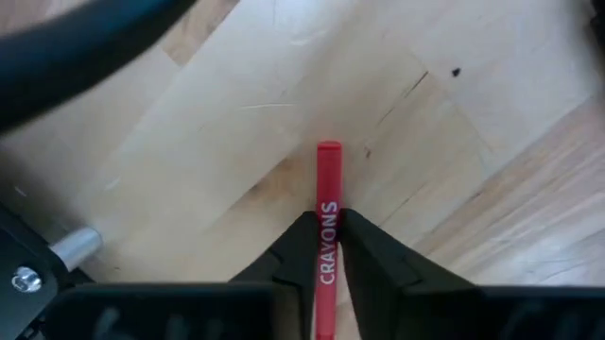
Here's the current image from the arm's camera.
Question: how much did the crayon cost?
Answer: i can't tell its price from a photo.

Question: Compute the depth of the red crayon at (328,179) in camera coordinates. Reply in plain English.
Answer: The red crayon at (328,179) appears at a camera distance of 9.1 centimeters.

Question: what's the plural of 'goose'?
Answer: geese

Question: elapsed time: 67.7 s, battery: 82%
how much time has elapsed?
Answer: 67.7 s have elapsed.

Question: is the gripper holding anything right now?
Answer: yes, it has a red crayon between its black fingers.

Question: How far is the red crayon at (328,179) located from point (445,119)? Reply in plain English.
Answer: Measured in 3D, the distance from the red crayon at (328,179) to point (445,119) is 3.8 centimeters.

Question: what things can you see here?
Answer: a red crayon, black gripper parts, a wooden surface

